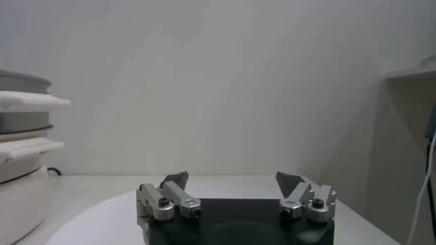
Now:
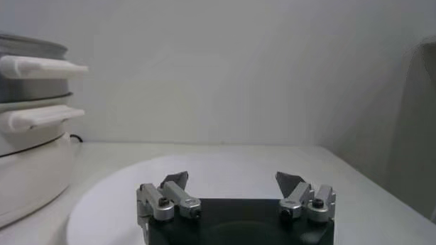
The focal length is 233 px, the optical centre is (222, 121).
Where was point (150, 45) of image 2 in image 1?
[134, 79]
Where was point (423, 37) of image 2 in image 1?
[386, 73]
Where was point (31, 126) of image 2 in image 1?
[7, 158]
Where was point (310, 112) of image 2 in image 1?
[290, 141]
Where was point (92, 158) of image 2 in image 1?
[70, 191]
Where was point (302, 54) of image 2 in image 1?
[279, 87]
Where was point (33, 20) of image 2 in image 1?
[19, 54]
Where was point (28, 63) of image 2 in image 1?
[10, 97]
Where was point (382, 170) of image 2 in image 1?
[362, 197]
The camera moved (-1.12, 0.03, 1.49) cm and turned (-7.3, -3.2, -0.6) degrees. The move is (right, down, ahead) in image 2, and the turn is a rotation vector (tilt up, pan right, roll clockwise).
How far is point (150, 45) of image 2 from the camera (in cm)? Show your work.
Same point in image 1: (134, 79)
Lens distortion: small
With the camera's turn undone = (134, 79) rotated by (7.3, 3.2, 0.6) degrees = (147, 48)
Shift in x = 147 - 150 = -3 px, too small to triangulate
Depth by eye: about 57.7 cm
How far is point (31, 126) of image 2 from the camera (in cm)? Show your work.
Same point in image 1: (7, 158)
Lens distortion: small
With the camera's turn undone = (7, 158) rotated by (7.3, 3.2, 0.6) degrees = (32, 125)
Shift in x = 32 - 31 = 1 px, too small to triangulate
Depth by eye: about 25.7 cm
